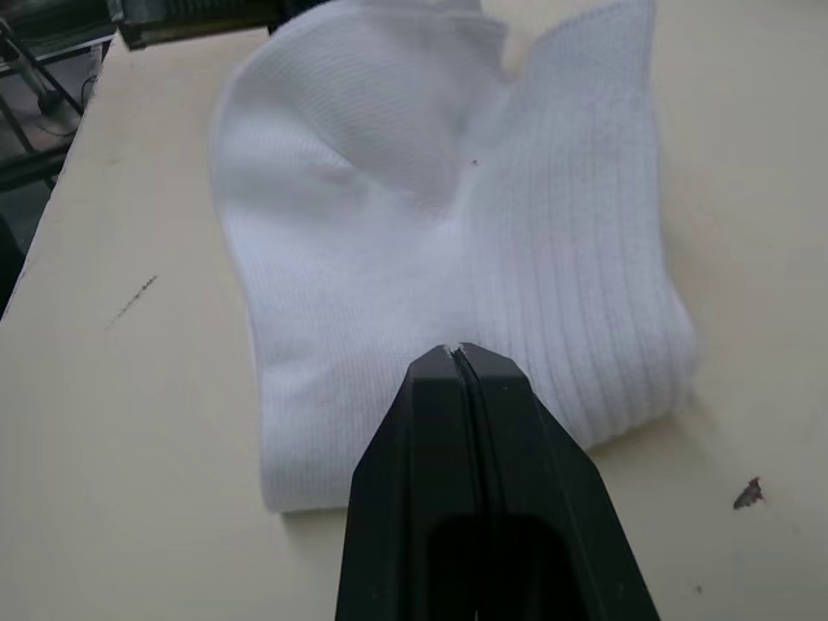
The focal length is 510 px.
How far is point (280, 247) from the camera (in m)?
0.113
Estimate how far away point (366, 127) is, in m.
0.121
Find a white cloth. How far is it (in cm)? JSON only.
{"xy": [415, 201], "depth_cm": 12.4}
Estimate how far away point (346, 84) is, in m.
0.118
